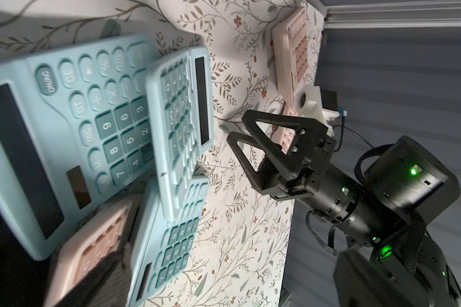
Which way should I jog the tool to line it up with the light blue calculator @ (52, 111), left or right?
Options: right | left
left

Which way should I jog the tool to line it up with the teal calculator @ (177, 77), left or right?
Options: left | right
left

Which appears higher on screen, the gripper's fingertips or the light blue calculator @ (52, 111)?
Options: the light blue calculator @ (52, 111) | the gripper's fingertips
the light blue calculator @ (52, 111)

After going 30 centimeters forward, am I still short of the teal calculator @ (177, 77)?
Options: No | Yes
No

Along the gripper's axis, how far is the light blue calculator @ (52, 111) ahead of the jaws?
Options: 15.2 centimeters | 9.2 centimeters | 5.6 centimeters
9.2 centimeters

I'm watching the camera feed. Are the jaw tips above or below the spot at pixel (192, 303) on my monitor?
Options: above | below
above

